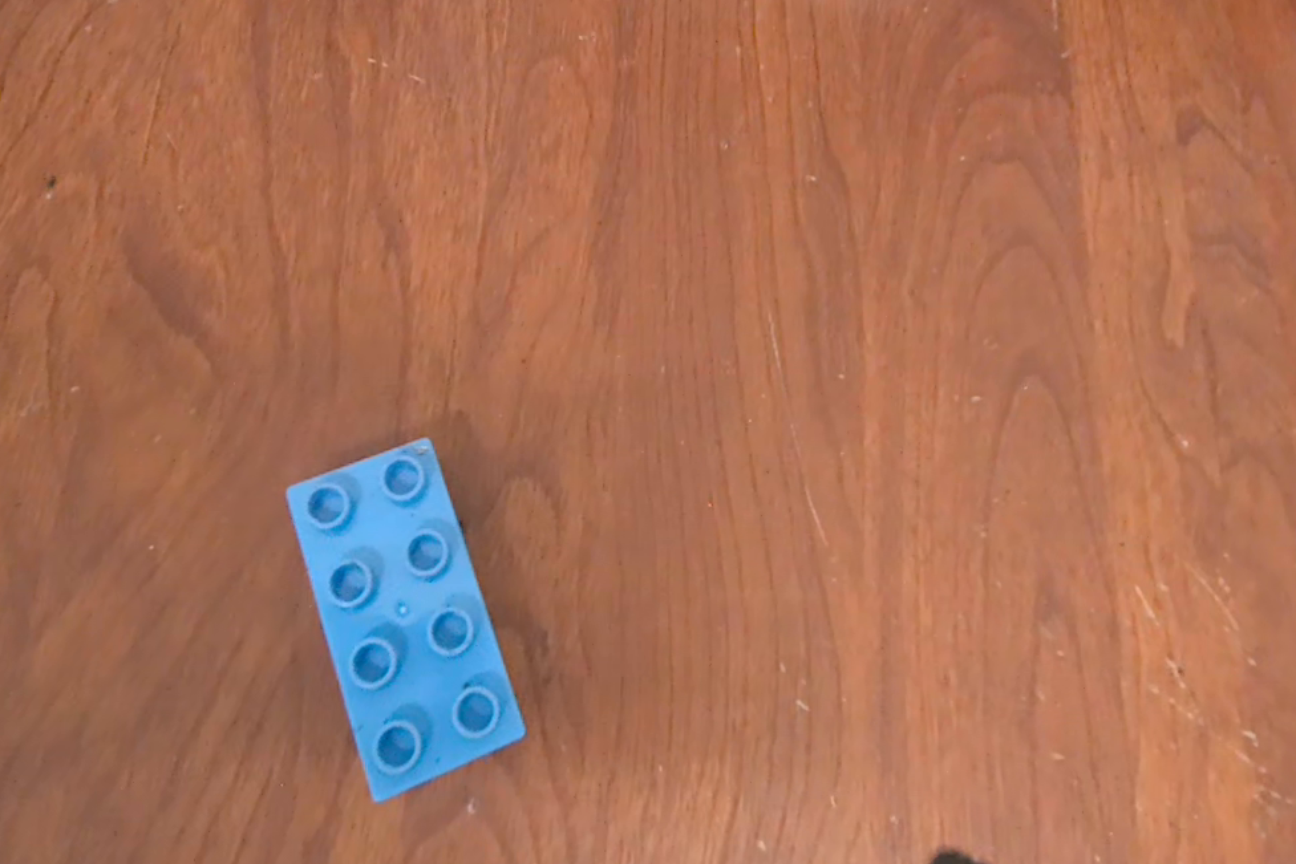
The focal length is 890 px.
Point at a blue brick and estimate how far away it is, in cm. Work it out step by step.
Location: (383, 543)
Opposite edges: (327, 644), (481, 594)
Size in the image = sqrt((481 - 327)^2 + (644 - 594)^2) = 162 px
Actual size ≈ 3.1 cm
Distance from the camera = focal length * actual size / size in the image = 890 * 3.1 / 162 = 17.0 cm
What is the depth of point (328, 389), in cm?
21.2
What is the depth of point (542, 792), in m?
0.19
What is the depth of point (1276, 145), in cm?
26.9
